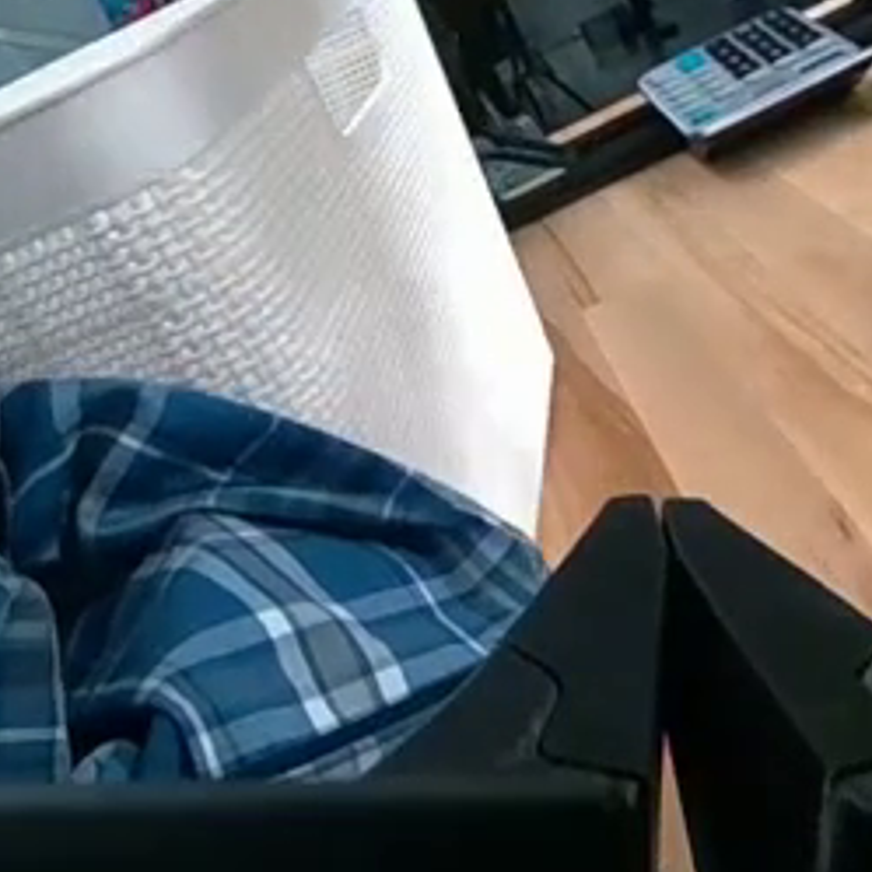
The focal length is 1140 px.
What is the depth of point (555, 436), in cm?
48.5
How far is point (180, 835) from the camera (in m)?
0.034
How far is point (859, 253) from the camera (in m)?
0.512
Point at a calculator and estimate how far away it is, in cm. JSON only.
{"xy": [779, 64], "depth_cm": 70.3}
